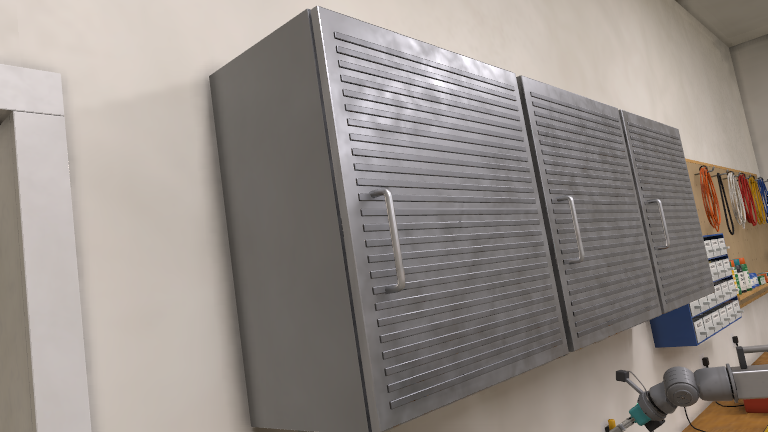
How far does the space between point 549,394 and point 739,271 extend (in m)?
2.30

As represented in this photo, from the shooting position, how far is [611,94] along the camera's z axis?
2761mm

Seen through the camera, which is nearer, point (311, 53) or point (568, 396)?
point (311, 53)

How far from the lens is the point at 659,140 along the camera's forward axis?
6.835 ft

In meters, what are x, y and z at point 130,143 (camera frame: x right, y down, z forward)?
(-0.427, -0.122, 0.974)

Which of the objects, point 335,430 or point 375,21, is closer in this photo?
point 335,430

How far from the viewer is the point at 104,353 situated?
2.880ft

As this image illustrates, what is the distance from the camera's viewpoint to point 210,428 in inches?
38.43

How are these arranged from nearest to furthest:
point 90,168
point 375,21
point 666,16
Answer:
1. point 90,168
2. point 375,21
3. point 666,16

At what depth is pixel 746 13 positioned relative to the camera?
458.2 centimetres

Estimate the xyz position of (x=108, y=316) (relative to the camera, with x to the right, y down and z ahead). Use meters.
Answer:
(-0.425, 0.155, 0.893)

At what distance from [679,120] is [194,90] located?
3.32m

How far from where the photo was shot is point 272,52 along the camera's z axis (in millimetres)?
978

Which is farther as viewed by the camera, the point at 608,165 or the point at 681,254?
the point at 681,254

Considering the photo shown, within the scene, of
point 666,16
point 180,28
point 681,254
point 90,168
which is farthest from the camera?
point 666,16

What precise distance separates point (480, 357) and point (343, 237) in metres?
0.35

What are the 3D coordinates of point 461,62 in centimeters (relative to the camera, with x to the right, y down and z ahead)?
(15.9, -31.5, 118.8)

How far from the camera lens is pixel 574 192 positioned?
145.5 cm

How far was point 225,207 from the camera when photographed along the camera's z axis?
1.08 metres

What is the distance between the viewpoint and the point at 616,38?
2987mm

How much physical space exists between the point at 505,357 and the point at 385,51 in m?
0.60

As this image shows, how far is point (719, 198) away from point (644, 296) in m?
2.64

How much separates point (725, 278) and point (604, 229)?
1989 millimetres
